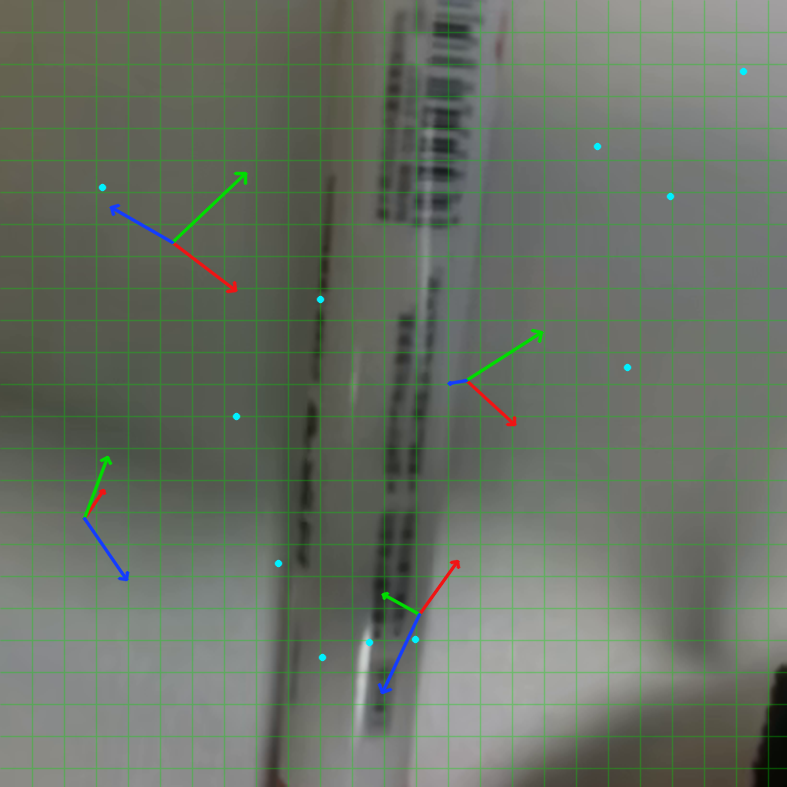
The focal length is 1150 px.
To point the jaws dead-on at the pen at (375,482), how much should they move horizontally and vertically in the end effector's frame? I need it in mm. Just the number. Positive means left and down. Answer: [-3, -26]
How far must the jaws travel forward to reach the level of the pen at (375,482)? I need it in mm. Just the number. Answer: 13
